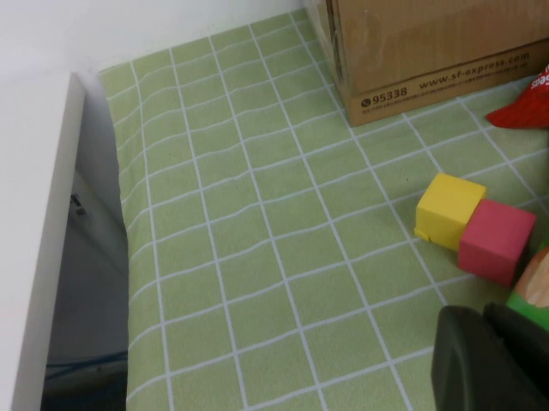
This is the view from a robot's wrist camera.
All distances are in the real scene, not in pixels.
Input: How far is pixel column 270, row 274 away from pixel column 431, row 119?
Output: 20.0 centimetres
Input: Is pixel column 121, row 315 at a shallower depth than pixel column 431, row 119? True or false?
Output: False
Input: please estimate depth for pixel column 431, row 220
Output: 36.0 centimetres
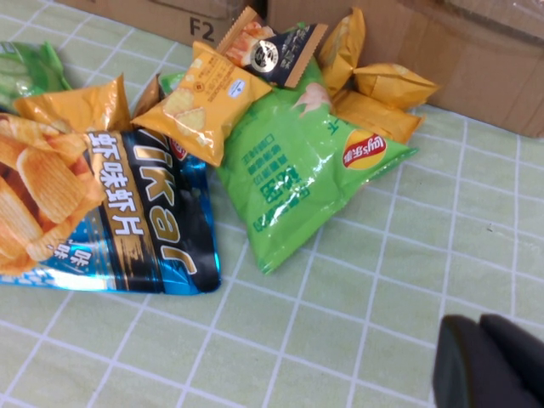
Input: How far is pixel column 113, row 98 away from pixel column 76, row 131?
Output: 3.5 centimetres
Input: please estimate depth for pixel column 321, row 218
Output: 36.8 centimetres
